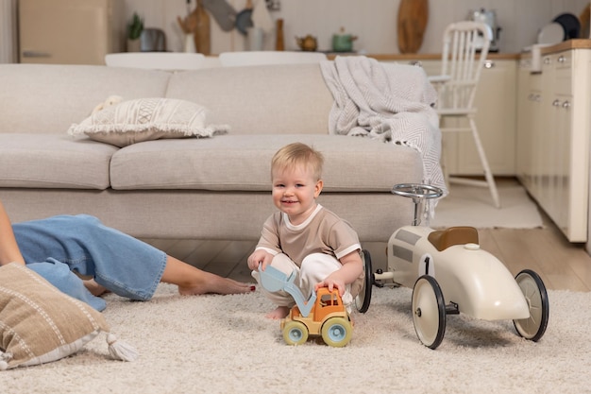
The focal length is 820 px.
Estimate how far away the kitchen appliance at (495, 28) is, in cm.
627.0
